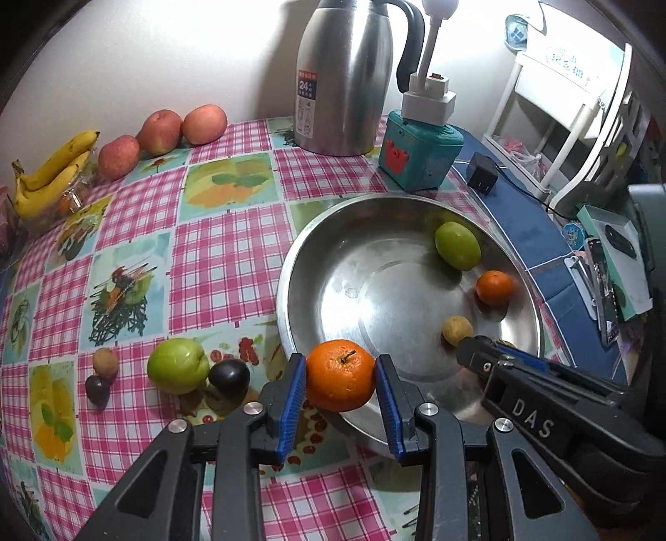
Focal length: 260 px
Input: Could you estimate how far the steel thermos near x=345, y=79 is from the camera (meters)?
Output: ~0.221 meters.
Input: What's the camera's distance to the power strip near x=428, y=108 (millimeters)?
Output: ~198 millimeters.
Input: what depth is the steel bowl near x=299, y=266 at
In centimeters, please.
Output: ~18.5 centimeters.
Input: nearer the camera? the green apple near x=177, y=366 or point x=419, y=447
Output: Point x=419, y=447.
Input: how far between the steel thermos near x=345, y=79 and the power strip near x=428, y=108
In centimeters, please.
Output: ~10.6 centimeters.
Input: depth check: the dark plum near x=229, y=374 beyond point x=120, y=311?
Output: No.
